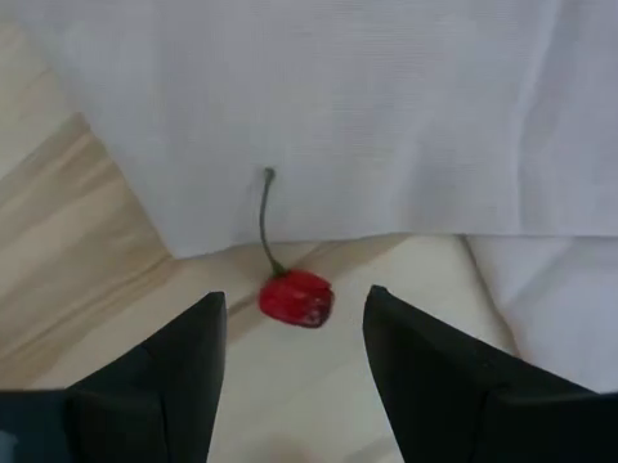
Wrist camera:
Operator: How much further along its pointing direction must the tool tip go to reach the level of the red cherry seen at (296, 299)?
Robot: 0.027 m
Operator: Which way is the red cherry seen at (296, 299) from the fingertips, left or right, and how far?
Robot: 0.004 m to the right
